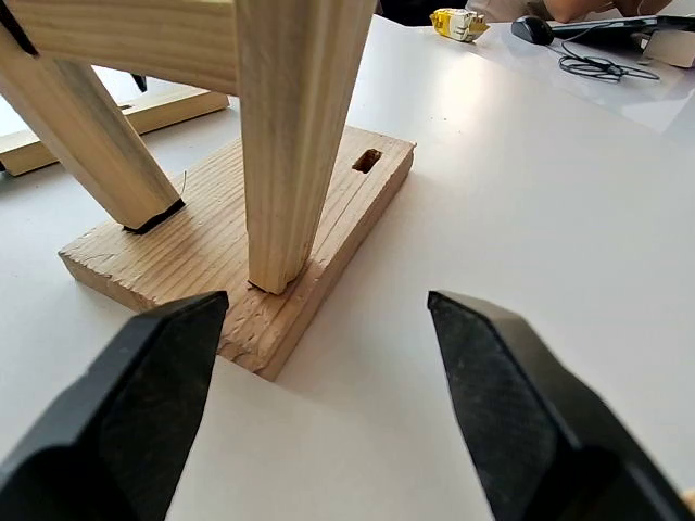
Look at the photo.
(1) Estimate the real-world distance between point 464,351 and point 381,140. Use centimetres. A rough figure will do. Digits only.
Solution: 24
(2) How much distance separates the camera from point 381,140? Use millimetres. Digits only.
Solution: 276
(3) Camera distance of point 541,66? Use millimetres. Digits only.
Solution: 551
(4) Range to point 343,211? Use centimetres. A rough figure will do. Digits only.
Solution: 21
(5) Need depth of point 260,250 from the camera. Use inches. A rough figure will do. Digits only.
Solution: 5
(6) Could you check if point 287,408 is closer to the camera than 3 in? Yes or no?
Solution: no
